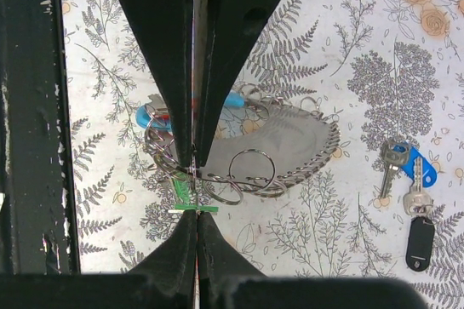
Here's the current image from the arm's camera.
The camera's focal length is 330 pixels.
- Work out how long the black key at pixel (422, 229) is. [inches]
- 1.9 inches
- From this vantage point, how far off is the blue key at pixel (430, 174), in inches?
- 11.8 inches
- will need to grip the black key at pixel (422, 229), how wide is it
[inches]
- 0.9 inches
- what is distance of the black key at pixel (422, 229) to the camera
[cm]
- 29.2 centimeters
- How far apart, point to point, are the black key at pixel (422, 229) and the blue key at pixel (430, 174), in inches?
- 2.0 inches
